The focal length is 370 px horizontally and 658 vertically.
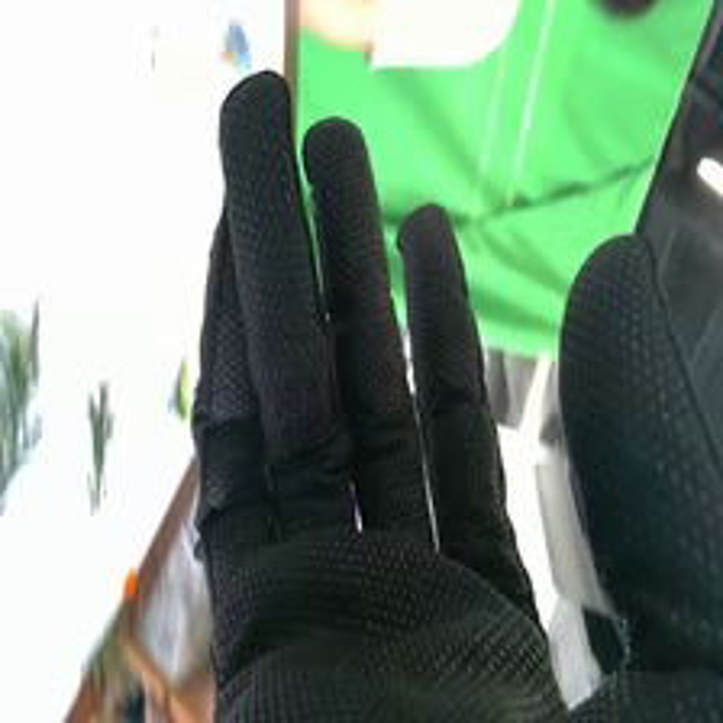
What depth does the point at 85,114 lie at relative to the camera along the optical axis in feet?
0.621

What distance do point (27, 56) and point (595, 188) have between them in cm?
149.6

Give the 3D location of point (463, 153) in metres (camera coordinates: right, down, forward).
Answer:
(0.351, -0.414, 1.302)

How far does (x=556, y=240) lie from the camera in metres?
1.336

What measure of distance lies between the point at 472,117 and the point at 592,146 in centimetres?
39.9

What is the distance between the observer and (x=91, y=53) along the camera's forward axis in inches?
7.40

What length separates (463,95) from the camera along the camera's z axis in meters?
1.241

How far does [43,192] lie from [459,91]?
1.257m

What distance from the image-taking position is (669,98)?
3.740 ft

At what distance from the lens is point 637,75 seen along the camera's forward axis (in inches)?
44.32

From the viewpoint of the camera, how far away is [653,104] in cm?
115.0

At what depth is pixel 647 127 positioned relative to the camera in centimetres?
117.4

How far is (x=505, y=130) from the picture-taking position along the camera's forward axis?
4.119 feet

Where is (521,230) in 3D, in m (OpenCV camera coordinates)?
(0.584, -0.269, 1.359)

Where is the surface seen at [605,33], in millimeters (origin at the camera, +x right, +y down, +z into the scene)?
(732, -558, 1101)
